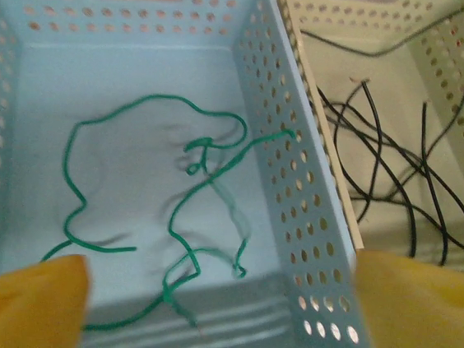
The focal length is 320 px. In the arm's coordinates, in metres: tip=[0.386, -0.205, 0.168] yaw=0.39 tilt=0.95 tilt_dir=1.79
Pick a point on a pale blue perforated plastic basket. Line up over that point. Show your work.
Pale blue perforated plastic basket: pixel (48, 56)
Where the gripper would land: (172, 296)
Gap right in the picture: about -0.117 m
Gap up in the picture: about 0.186 m
Picture right, in the arm's axes = (cos(yaw), sin(yaw)) = (cos(0.39), sin(0.39)) = (0.925, 0.380)
Picture up, in the arm's axes = (-sin(yaw), cos(yaw)) = (-0.380, 0.925)
Move = gap right * picture right + gap up * picture up = -0.117 * (0.925, 0.380) + 0.186 * (-0.380, 0.925) = (-0.179, 0.128) m
New position = tip + move = (0.386, -0.205) + (-0.179, 0.128) = (0.207, -0.077) m
Length of the move = sqrt((-0.179)^2 + 0.128^2) = 0.220 m
Lined up before moving (within 0.02 m)? 0.220 >= 0.02, so no
